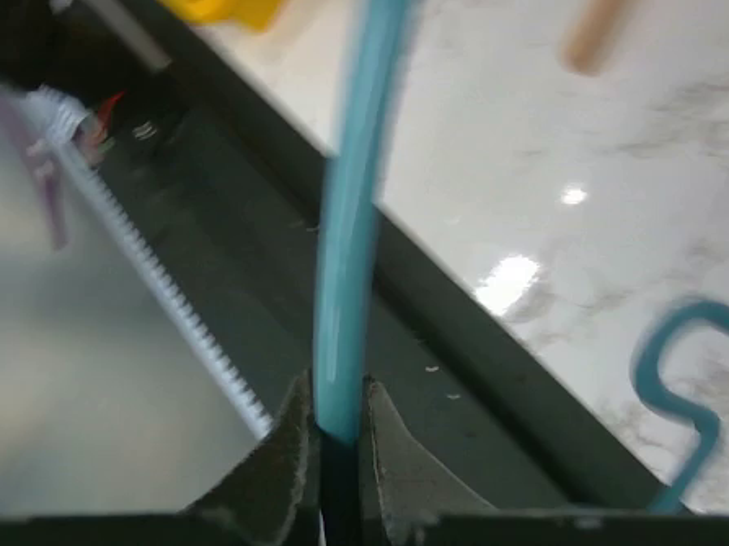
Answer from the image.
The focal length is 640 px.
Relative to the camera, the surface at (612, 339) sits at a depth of 32.0 cm.
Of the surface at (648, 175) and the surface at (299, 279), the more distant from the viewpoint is the surface at (299, 279).
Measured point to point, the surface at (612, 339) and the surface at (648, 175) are 8.4 cm apart.
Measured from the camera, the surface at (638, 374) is 31.2 cm away.
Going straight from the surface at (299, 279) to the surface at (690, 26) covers 25.9 cm.
